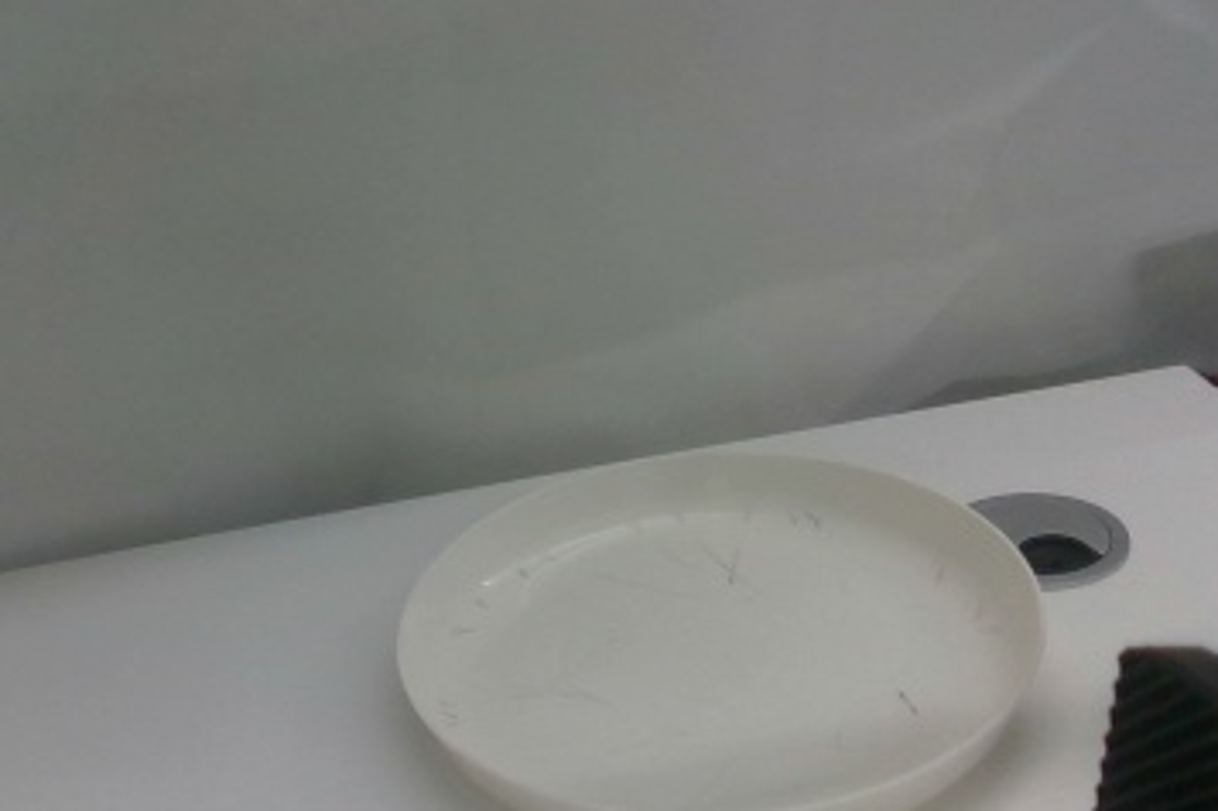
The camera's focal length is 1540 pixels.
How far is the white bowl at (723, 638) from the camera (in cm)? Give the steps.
Actual size ≈ 17.6 cm
Edge pixels: (398, 653), (1038, 653)
Apparent size = 1038 - 398 = 640 px
Depth = focal length * actual size / apparent size = 1540 * 17.6 / 640 = 42.4 cm
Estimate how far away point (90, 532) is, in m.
0.602
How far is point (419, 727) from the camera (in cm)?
45.3
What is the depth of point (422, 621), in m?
0.474
